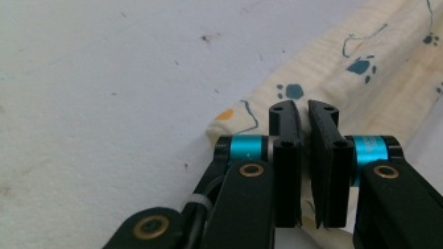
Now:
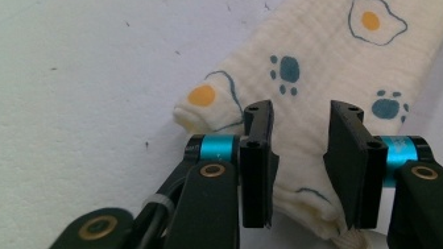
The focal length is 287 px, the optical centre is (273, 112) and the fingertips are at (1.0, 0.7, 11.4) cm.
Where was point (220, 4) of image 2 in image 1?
[255, 54]
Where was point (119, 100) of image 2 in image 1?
[165, 126]
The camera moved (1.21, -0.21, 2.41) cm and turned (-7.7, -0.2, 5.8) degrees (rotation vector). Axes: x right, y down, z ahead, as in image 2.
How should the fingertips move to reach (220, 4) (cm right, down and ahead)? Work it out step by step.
In image 1: (255, 54)
Lens distortion: small
Corrected for the turn = (255, 54) rotated by (7.7, 0.2, -5.8) degrees = (247, 15)
Shift in x = 247 − 220 = 27 px
Pixels from centre = 247 − 273 = -26 px
Depth = (focal length × move right − pixels from centre × move ahead) ÷ shift = (287 × 1.21 − (-26) × 2.41) ÷ 27 = (347.27 − (-62.66)) ÷ 27 = 409.93 ÷ 27 = 15.2 cm
Right of the camera = (x − centre x) × depth ÷ focal length = (220 − 273) × 15.2 ÷ 287 = -2.8 cm
Down from the camera = (y − centre y) × depth ÷ focal length = (4 − 112) × 15.2 ÷ 287 = -5.7 cm
From the fingertips = (right, down, depth) − fingertips = (-2.8, -5.7, 15.2) − (1.0, 0.7, 11.4) = (-3.8, -6.4, 3.8) cm
Between the fingers? no
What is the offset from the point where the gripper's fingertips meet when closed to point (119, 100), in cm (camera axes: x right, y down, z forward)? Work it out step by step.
In image 1: (165, 126)
Lens distortion: small
Corrected for the turn = (165, 126) rotated by (7.7, 0.2, -5.8) degrees = (166, 98)
Shift in x = 166 − 119 = 47 px
Pixels from centre = 166 − 273 = -107 px
Depth = (focal length × move right − pixels from centre × move ahead) ÷ shift = (287 × 1.21 − (-107) × 2.41) ÷ 47 = (347.27 − (-257.87)) ÷ 47 = 605.14 ÷ 47 = 12.9 cm
Right of the camera = (x − centre x) × depth ÷ focal length = (119 − 273) × 12.9 ÷ 287 = -6.9 cm
Down from the camera = (y − centre y) × depth ÷ focal length = (100 − 112) × 12.9 ÷ 287 = -0.5 cm
From the fingertips = (right, down, depth) − fingertips = (-6.9, -0.5, 12.9) − (1.0, 0.7, 11.4) = (-7.9, -1.2, 1.5) cm
Between the fingers? no
